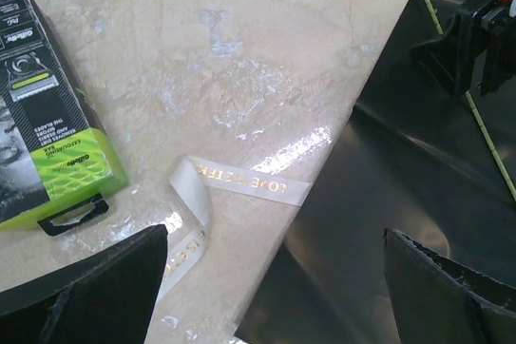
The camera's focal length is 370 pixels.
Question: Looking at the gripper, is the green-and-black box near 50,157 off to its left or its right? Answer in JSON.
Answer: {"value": "left"}

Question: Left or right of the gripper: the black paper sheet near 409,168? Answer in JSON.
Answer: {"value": "right"}

